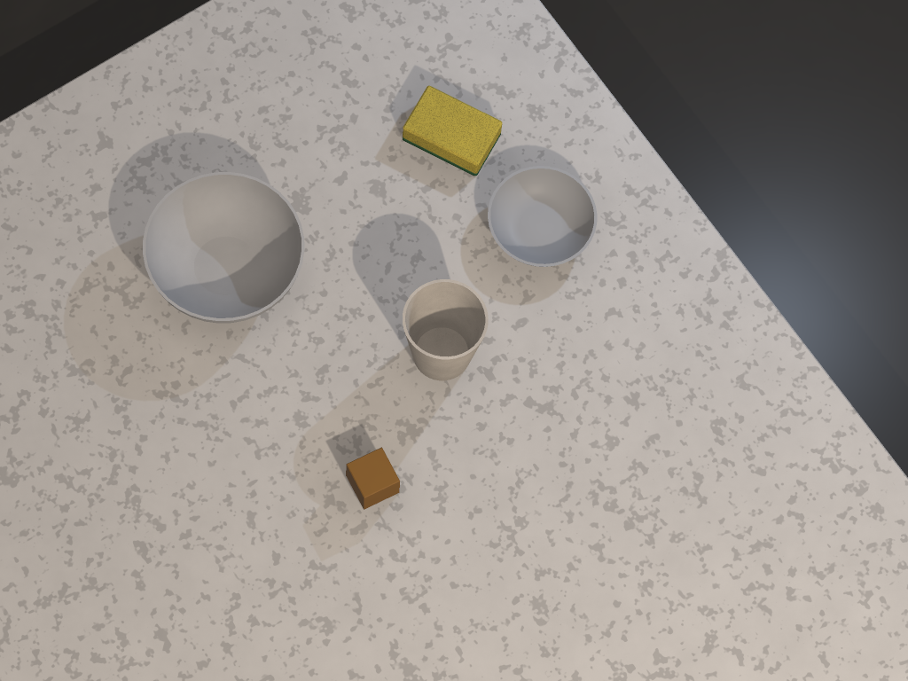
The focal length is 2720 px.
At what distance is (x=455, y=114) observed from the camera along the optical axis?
9.377ft

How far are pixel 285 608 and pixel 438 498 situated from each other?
19.1 centimetres

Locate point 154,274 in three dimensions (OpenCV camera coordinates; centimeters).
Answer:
(-30.5, -6.7, 277.1)

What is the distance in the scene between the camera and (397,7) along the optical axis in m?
2.94

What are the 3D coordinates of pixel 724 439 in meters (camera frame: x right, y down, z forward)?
(0.277, 0.101, 2.775)

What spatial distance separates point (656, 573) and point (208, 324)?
524 millimetres

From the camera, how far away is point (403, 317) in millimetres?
2704

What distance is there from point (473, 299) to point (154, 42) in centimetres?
47.6

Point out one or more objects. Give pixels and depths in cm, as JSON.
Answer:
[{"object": "block", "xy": [372, 478], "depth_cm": 270.3}]

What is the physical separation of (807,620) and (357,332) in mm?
543

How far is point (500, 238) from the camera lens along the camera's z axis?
282.3cm

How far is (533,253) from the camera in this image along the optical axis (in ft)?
9.30

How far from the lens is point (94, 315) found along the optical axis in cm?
279.5

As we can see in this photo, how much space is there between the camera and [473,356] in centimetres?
274.0

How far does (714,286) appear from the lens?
2834mm
